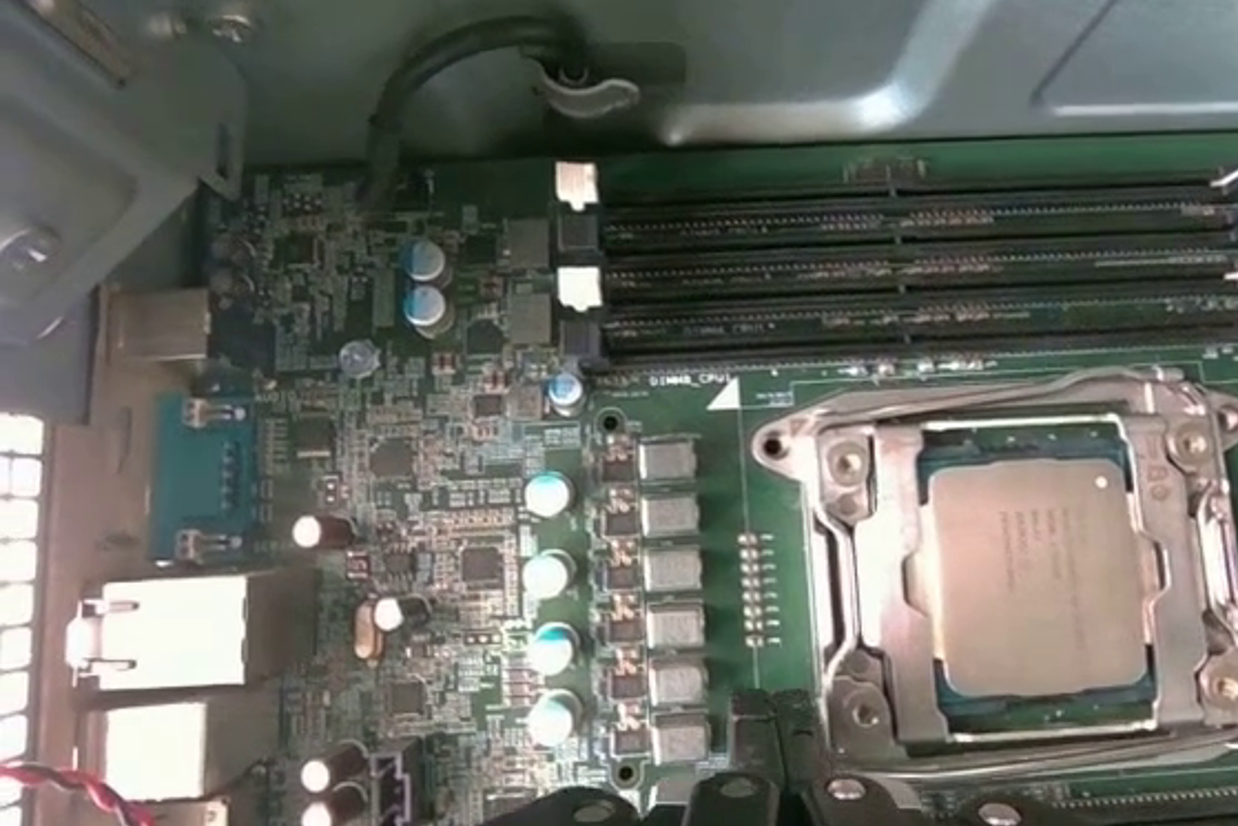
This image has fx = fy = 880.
The dull silver square cpu measures 1.8 in across.
The distance between the camera and the green motherboard comes out to 6.9 in.
The estimated depth of the dull silver square cpu from the camera is 6.5 in.
The distance between the camera and the thin metal cpu cover comes out to 6.5 in.
